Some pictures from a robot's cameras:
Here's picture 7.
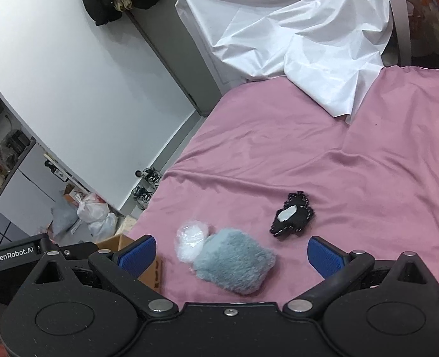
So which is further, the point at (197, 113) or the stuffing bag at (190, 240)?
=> The point at (197, 113)
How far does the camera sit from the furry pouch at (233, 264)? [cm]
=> 22.9 cm
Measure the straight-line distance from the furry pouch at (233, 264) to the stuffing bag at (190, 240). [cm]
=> 9.0 cm
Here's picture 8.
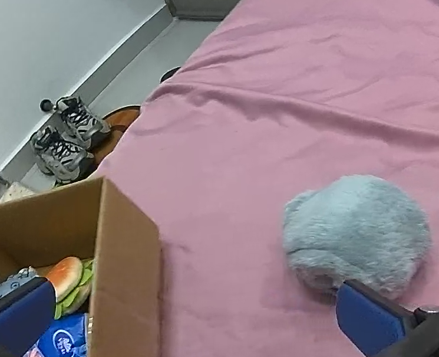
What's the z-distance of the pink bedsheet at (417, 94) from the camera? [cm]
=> 36.1 cm
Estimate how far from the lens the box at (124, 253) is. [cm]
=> 28.0 cm
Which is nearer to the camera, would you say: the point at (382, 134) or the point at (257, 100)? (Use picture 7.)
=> The point at (382, 134)
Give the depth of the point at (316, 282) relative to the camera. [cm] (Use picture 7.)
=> 22.0 cm
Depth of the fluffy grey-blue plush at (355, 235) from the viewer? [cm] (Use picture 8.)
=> 22.9 cm
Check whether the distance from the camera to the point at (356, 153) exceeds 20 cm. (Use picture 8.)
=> Yes
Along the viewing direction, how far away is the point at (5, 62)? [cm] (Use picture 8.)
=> 119.3 cm
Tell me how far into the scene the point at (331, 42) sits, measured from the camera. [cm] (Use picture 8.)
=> 45.1 cm
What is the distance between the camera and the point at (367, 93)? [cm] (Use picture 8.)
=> 38.5 cm
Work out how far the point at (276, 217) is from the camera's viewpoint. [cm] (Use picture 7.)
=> 28.9 cm
